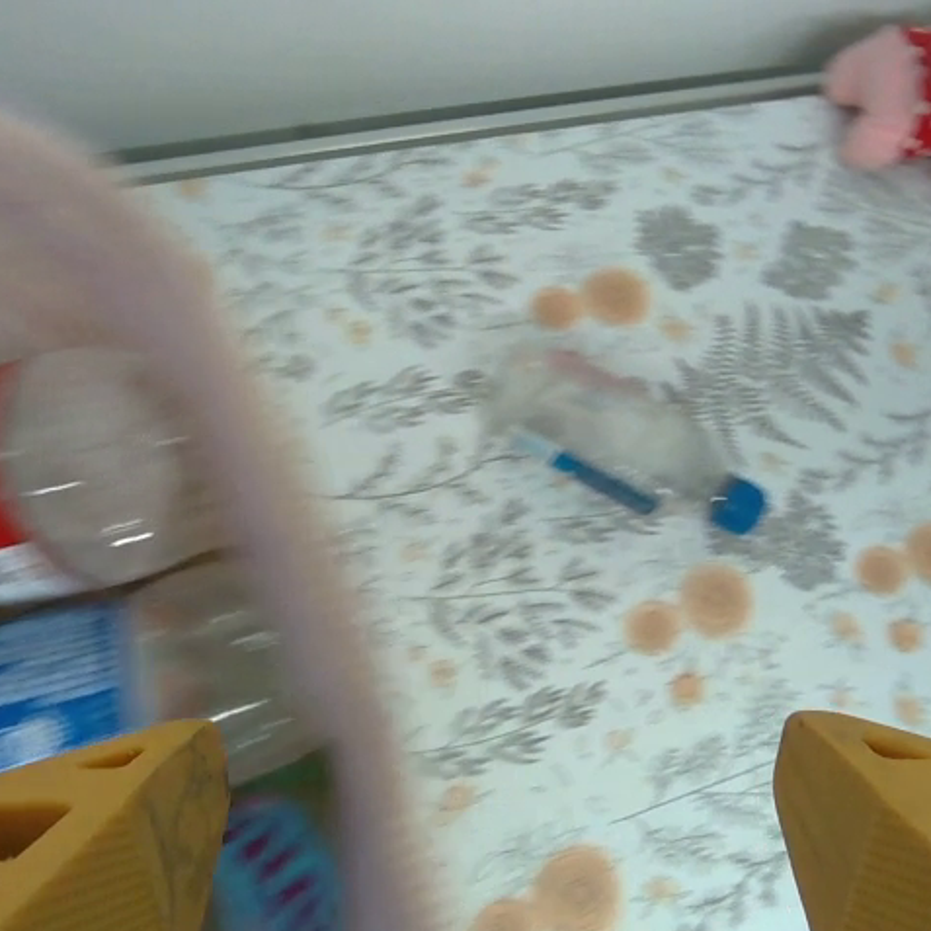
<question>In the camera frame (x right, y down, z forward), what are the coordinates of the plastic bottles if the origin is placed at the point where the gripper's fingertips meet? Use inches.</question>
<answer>(-4.1, -1.2, 3.2)</answer>
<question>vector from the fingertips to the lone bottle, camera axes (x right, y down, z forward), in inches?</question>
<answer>(3.2, -2.0, 13.8)</answer>
